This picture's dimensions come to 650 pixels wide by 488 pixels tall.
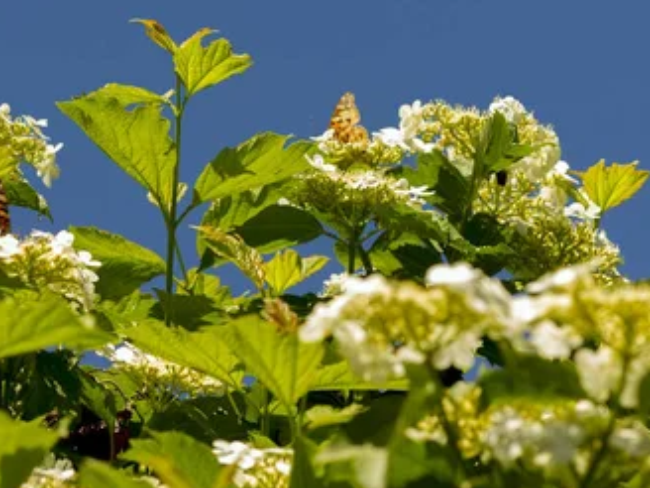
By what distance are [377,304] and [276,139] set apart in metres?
1.71

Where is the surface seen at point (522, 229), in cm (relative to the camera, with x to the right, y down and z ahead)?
(45, -3, 306)

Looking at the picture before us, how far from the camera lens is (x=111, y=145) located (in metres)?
2.91

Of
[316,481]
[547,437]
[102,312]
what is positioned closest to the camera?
[547,437]

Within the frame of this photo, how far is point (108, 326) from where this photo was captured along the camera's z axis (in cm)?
247

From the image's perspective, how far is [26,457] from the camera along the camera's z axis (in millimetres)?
1398

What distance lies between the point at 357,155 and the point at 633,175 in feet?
2.27

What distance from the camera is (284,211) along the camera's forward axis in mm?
3192

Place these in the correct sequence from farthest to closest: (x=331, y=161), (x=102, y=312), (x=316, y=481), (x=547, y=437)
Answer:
1. (x=331, y=161)
2. (x=102, y=312)
3. (x=316, y=481)
4. (x=547, y=437)

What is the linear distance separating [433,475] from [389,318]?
0.17m

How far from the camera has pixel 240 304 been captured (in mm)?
2911

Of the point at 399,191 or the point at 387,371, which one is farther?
the point at 399,191

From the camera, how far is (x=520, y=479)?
1.29 m

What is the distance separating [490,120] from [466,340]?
2017 mm

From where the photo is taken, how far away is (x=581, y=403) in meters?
1.30

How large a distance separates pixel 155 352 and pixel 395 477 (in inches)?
32.7

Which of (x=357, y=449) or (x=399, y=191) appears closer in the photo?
(x=357, y=449)

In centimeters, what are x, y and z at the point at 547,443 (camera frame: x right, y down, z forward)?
(20, 18, 119)

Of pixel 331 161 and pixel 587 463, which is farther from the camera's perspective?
pixel 331 161

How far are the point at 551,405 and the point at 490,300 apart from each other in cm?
13

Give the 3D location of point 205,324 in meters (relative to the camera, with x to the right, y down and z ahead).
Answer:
(-0.24, 0.16, 2.67)

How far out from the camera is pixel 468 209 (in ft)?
10.7

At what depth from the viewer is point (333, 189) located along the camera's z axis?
3.07m
